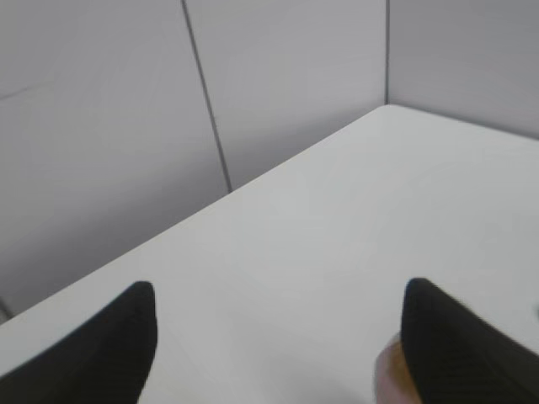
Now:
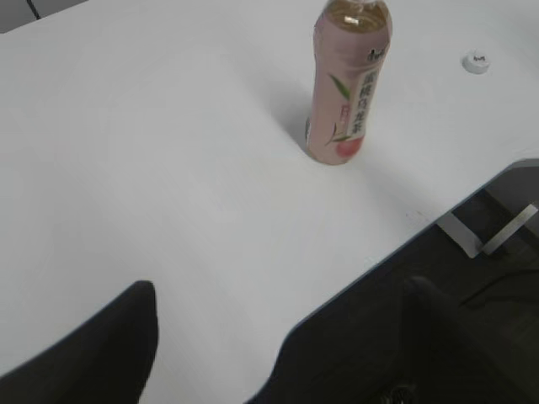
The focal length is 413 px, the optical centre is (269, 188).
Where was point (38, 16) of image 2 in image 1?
out of view
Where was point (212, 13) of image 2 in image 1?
[209, 285]
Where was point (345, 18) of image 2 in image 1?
out of view
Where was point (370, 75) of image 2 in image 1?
out of view
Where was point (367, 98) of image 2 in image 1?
out of view
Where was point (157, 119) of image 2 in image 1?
out of view
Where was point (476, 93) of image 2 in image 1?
out of view
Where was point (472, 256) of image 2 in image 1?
out of view
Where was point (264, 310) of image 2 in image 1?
out of view
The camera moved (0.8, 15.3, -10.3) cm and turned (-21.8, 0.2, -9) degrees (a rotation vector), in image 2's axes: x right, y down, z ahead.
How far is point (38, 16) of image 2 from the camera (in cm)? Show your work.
Match in image 1: out of view, so can't triangulate
Depth by eye: about 58.9 cm
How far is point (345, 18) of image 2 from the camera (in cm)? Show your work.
Match in image 1: out of view, so can't triangulate
Depth by eye: about 28.8 cm
